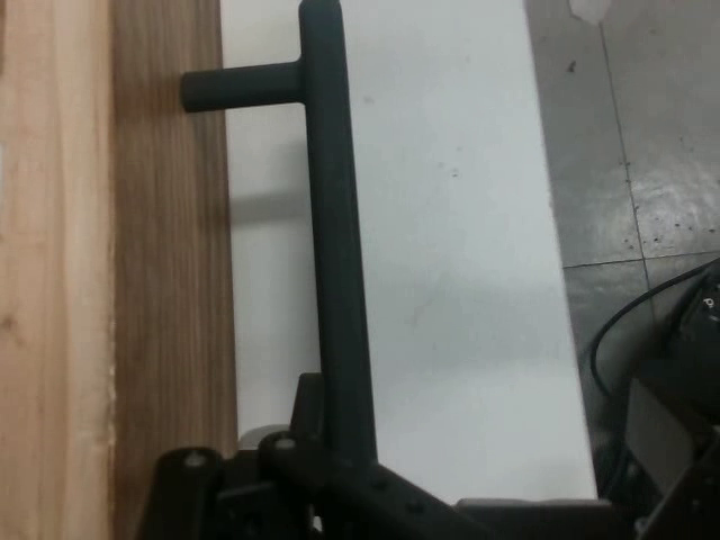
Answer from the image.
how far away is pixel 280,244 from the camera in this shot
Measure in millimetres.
Its depth is about 290 mm.
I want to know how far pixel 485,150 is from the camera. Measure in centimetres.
Depth: 28.8 cm.
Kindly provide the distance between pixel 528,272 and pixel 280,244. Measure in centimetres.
It comes to 10.3 cm.
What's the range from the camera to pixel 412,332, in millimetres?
The depth is 276 mm.
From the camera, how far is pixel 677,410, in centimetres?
Close to 14.7 cm.
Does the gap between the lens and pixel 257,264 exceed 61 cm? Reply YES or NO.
NO
